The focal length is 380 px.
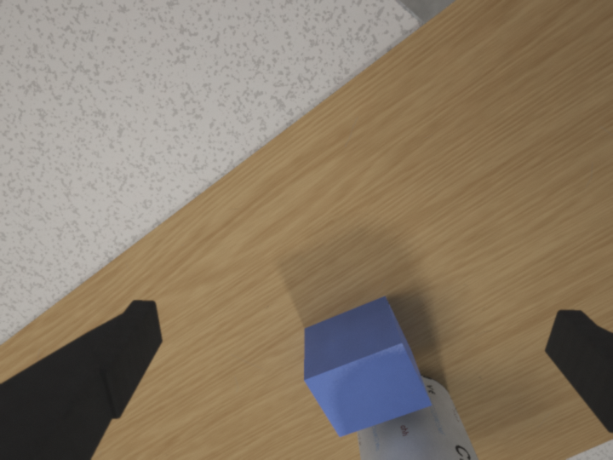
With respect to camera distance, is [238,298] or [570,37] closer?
[570,37]

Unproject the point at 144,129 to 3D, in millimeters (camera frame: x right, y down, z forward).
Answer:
(-93, -58, 219)

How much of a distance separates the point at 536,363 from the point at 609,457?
130 mm

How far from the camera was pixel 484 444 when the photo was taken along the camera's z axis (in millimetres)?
309

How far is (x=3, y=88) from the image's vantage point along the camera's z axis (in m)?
0.211

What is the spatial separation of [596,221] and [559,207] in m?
0.026

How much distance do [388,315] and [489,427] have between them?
0.154m

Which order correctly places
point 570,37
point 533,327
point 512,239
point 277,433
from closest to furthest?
point 570,37, point 512,239, point 533,327, point 277,433

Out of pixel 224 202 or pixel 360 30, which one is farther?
pixel 224 202

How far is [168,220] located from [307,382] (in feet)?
0.424

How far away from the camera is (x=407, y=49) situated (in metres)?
0.201

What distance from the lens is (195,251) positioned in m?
0.246

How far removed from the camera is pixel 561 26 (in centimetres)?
19.7

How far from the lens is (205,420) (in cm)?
30.0

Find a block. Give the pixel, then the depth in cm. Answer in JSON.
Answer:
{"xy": [362, 368], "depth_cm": 21.9}

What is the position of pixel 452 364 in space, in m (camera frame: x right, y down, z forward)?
(0.107, 0.098, 0.279)

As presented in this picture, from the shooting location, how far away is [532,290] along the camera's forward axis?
0.839ft

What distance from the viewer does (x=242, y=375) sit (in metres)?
0.283
